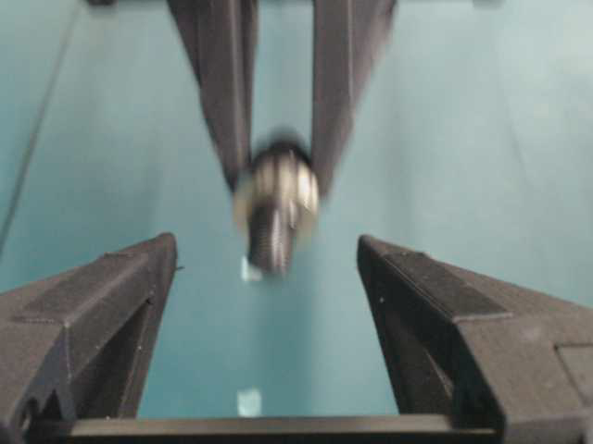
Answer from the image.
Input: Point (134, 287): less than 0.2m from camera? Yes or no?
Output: yes
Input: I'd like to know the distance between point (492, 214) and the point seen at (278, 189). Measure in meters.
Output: approximately 0.205m
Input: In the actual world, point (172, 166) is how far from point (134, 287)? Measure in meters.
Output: approximately 0.205m
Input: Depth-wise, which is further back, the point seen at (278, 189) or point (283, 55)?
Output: point (283, 55)
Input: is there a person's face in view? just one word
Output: no
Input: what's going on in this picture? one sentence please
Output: a blurry, roundish pale object with a dark stripe is pinched between two dark prongs coming from the top, above a teal surface, with grey gripper jaws open at the bottom corners.
